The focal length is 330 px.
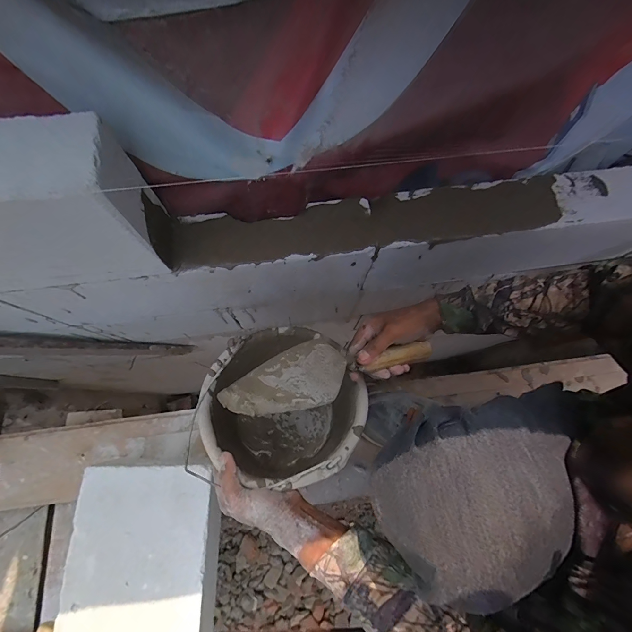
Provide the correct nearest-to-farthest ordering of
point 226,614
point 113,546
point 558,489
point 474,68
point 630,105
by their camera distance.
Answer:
point 558,489 < point 113,546 < point 630,105 < point 474,68 < point 226,614

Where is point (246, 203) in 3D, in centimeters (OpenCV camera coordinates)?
(-10.8, -17.6, 51.4)

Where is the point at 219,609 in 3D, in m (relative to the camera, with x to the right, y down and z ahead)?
(-0.634, 1.923, 2.156)

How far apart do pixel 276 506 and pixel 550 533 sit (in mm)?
290

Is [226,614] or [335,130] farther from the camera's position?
[226,614]

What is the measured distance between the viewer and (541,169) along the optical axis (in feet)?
1.922

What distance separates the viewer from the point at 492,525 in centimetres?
20.1

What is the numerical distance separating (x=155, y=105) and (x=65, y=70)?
0.098 metres

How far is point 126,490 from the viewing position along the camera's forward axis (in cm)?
50.5

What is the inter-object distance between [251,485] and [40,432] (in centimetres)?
48.0

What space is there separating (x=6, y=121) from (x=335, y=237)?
1.351ft

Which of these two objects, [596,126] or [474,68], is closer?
[596,126]

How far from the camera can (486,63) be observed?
658 mm

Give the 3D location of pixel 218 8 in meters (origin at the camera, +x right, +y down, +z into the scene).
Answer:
(-0.120, -0.379, 0.405)

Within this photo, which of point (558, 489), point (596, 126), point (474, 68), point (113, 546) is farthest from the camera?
point (474, 68)

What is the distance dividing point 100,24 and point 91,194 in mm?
250

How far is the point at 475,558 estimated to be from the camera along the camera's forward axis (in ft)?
0.647

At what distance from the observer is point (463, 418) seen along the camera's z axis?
276 mm

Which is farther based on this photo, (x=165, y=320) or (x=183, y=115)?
(x=165, y=320)

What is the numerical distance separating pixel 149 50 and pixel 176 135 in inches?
3.99

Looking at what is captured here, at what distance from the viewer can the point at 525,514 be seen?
203 mm

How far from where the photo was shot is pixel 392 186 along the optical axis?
553 millimetres

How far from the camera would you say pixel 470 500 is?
0.688 ft
